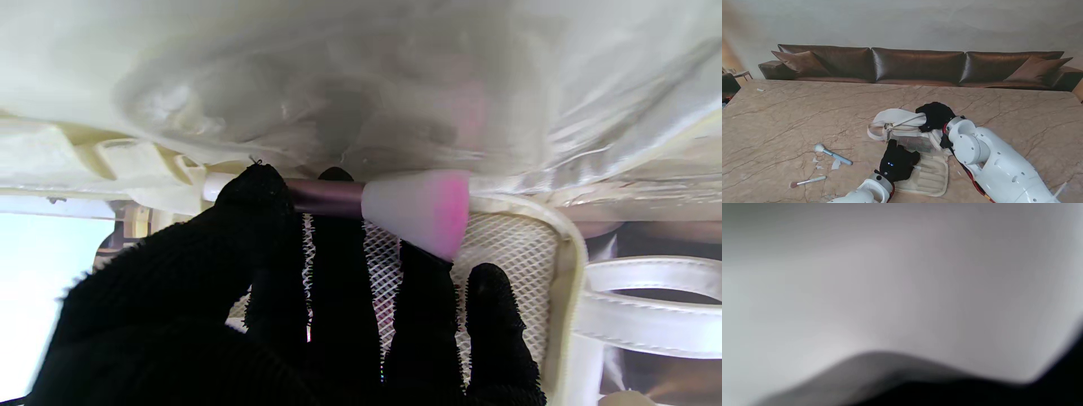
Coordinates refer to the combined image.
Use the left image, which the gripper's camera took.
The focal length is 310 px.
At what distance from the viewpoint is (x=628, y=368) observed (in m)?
0.37

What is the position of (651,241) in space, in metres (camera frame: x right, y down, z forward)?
(0.384, 0.037, 0.391)

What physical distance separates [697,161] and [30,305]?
1112 millimetres

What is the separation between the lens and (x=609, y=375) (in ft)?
1.25

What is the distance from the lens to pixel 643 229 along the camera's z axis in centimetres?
39.6

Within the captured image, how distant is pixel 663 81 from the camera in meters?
0.07

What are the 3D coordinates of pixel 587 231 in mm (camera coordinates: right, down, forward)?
(324, 25, 422)

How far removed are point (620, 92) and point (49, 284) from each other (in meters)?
1.08

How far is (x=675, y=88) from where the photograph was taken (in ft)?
0.24

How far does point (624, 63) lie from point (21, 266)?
107.2 centimetres

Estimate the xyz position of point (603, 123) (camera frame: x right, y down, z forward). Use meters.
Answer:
(0.076, -0.027, 0.092)

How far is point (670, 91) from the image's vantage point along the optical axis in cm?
7.4

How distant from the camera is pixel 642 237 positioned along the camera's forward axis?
0.40 meters

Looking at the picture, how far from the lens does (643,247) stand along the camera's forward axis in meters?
0.39

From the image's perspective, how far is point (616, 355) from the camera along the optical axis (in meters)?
0.38
